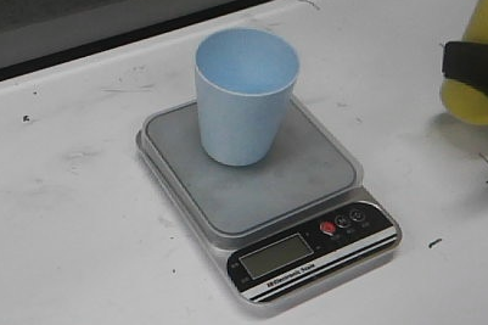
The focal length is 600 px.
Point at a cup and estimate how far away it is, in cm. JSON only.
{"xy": [246, 67], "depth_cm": 45.8}
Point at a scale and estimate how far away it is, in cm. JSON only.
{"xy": [290, 225], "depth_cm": 46.3}
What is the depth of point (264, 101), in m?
0.408
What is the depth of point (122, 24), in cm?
61.5
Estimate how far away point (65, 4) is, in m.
0.552
